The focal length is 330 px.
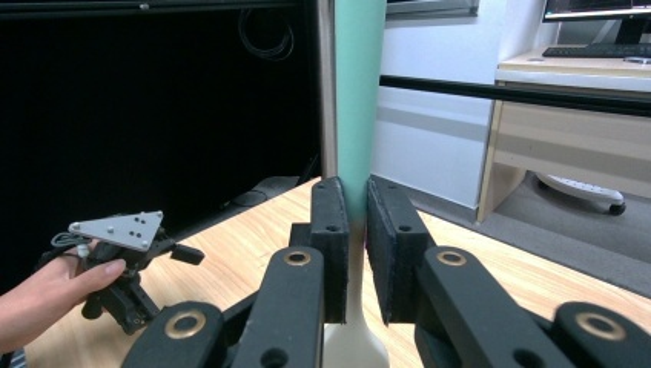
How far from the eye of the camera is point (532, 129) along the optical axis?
133.8 centimetres

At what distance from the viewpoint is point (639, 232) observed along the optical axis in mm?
1498

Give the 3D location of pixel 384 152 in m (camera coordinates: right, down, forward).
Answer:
(0.342, -0.178, 1.918)

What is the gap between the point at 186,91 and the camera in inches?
54.41

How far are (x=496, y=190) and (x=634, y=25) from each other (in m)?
0.872

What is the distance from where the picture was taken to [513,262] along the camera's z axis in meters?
0.501

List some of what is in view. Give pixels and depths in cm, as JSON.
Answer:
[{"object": "green handle", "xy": [356, 98], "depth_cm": 8.7}, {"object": "pole", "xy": [327, 85], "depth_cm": 16.0}]

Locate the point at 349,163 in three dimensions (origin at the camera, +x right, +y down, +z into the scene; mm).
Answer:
(7, -6, 96)

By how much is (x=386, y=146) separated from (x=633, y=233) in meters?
1.199

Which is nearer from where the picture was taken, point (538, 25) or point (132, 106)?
point (132, 106)

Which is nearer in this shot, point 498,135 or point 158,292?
point 158,292

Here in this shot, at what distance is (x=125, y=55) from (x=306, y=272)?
1399 mm

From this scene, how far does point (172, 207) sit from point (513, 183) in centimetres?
177.0

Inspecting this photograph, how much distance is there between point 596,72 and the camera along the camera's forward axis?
1111mm

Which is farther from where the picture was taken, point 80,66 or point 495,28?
point 495,28

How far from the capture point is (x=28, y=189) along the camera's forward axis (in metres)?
1.102

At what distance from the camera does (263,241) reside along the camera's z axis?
23.28 inches

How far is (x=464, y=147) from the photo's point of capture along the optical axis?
1.557m
